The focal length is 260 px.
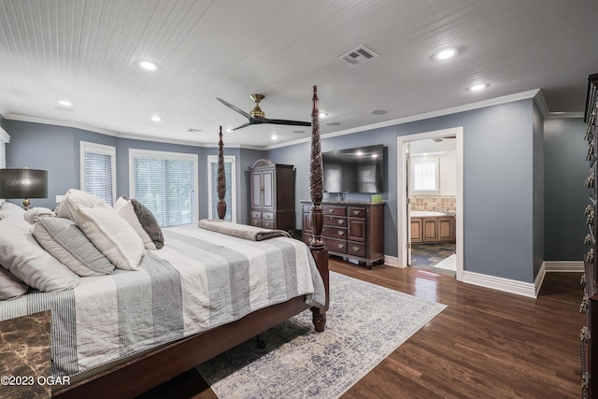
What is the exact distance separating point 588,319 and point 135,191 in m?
6.51

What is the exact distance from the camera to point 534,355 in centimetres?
198

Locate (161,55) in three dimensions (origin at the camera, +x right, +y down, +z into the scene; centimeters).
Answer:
(-119, -124, 224)

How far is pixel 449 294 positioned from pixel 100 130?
633 cm

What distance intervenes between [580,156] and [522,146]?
178cm

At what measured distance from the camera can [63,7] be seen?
5.35ft

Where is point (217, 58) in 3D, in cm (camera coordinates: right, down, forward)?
(-72, -125, 229)

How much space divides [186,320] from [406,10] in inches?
92.5

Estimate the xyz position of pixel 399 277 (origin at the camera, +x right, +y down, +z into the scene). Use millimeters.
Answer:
(1451, 1134, 3734)

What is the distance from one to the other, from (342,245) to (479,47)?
325cm

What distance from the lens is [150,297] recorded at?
1.36 m

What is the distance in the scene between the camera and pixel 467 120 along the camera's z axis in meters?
3.54

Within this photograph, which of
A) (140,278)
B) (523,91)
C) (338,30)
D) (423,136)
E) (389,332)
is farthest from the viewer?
(423,136)

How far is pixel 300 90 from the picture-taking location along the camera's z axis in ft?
9.95

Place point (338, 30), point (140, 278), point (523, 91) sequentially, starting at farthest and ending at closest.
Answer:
point (523, 91), point (338, 30), point (140, 278)

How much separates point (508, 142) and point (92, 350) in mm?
4310

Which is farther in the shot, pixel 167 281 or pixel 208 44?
pixel 208 44

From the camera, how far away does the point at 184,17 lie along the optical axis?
68.6 inches

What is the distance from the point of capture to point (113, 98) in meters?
3.27

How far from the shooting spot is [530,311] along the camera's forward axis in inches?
106

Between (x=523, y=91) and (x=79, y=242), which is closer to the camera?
(x=79, y=242)

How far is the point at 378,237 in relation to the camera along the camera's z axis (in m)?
4.35

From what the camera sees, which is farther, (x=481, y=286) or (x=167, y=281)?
(x=481, y=286)
